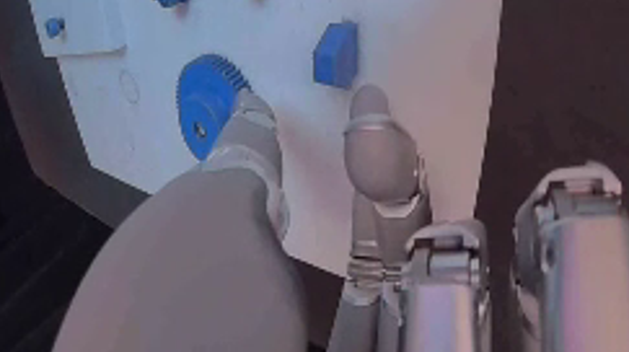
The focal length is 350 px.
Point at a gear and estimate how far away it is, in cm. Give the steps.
Position in the image: (216, 104)
Endpoints: (182, 134), (226, 61)
Apparent size = sqrt((226 - 182)^2 + (134 - 61)^2) = 85 px
True size: about 4.7 cm
Depth = focal length * true size / apparent size = 350 * 4.7 / 85 = 19.4 cm
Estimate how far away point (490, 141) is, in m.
0.136
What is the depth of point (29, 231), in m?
0.846
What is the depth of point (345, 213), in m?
0.192
